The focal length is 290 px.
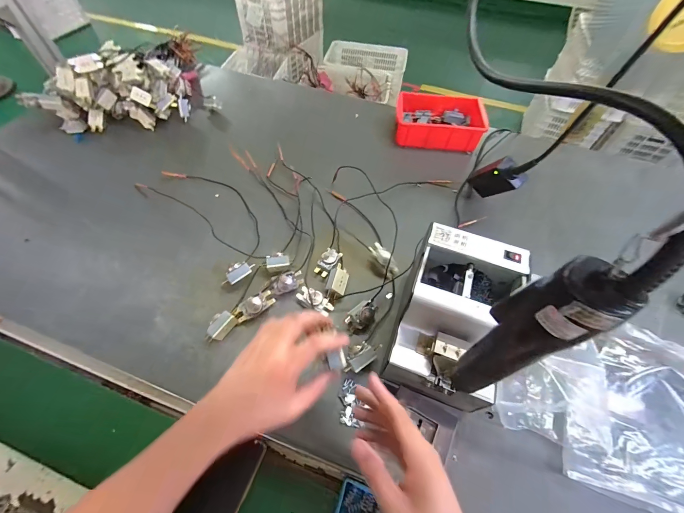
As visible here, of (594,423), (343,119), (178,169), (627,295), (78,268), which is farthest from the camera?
(343,119)

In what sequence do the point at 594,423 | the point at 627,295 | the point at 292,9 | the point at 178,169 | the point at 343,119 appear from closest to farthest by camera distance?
the point at 627,295 < the point at 594,423 < the point at 178,169 < the point at 343,119 < the point at 292,9

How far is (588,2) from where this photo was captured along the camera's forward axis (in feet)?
2.956

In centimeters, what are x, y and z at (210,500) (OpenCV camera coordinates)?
(-15.8, 29.2, 35.2)

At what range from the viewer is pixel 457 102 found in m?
0.723

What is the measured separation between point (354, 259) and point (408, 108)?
469mm

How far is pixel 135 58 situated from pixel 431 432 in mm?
952

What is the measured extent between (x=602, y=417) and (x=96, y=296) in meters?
0.725

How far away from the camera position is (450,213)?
0.567 m

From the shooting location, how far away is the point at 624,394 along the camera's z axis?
1.280 feet

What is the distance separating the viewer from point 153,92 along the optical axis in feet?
2.138

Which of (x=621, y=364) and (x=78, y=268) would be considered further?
(x=78, y=268)

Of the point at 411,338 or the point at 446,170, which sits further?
the point at 446,170

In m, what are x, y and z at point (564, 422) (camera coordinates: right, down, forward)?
(0.284, 0.213, 0.376)

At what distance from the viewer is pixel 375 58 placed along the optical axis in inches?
76.19

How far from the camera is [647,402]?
0.395 meters

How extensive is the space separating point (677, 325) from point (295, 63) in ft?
7.239

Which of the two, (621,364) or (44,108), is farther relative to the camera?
(44,108)

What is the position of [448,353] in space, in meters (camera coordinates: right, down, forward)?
(0.120, 0.109, 0.333)

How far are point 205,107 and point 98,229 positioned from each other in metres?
0.395

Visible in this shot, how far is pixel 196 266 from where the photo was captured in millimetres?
492

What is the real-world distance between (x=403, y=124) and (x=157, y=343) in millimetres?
635

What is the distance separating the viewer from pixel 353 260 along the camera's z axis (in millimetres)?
530
